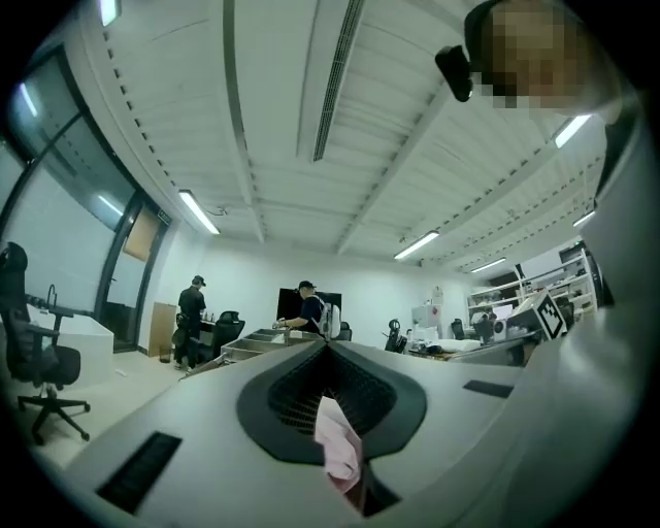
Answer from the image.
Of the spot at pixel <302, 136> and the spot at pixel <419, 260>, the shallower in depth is the spot at pixel <302, 136>.
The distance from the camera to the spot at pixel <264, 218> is 2.96 metres.
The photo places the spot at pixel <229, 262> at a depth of 3.28 metres.
